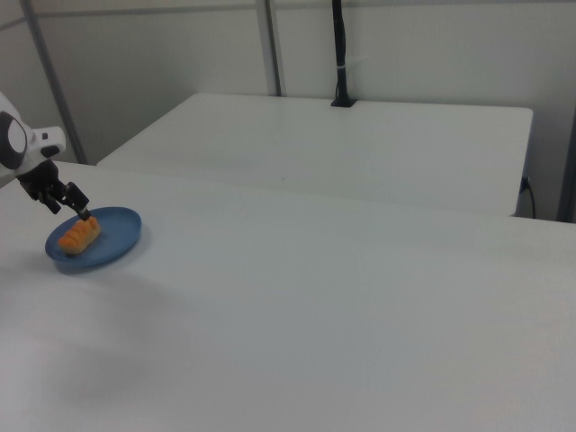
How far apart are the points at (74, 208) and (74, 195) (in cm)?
3.9
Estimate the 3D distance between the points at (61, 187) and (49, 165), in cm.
5.1
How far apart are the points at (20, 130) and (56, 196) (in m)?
0.194
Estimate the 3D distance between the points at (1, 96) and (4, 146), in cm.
12.0
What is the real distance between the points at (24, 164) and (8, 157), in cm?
11.7
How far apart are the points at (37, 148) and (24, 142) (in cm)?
6.6
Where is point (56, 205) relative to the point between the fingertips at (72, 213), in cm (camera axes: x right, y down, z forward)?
-4.1, -1.8, 1.1
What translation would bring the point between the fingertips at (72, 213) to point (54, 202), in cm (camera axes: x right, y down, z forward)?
-4.3, -2.4, 0.6
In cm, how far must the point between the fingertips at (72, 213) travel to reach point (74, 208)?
7.0
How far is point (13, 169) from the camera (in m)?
0.959
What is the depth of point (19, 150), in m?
0.958
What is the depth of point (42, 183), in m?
1.099
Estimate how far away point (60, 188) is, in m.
1.124
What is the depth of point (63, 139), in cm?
107.7
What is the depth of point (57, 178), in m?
1.122
